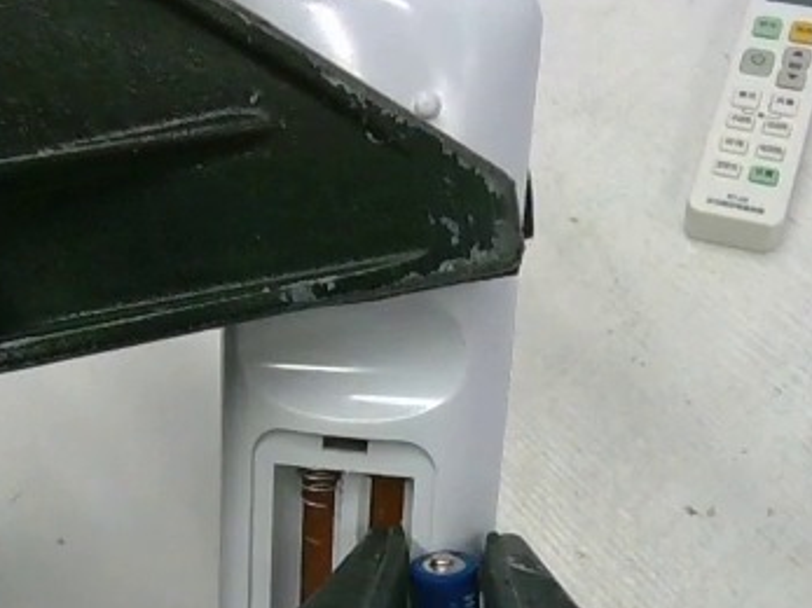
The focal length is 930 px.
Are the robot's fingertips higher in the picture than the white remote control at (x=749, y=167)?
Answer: no
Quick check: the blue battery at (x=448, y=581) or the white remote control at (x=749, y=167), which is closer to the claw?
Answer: the blue battery
